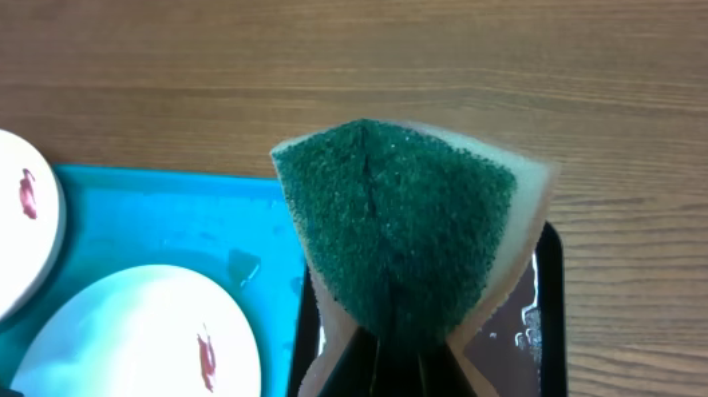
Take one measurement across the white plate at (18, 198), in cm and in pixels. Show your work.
True size ≈ 14.7 cm
Opposite edges: (18, 138), (18, 308)
Size in pixels = 308 − 138 = 170 px
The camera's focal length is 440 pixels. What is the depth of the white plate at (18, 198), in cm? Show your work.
Distance = focal length × true size / size in pixels = 440 × 14.7 / 170 = 38.0 cm
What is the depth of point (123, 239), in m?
0.375
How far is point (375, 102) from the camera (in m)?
0.413
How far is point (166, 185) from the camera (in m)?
0.387
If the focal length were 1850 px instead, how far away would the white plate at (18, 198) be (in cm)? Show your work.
Distance = focal length × true size / size in pixels = 1850 × 14.7 / 170 = 160.0 cm
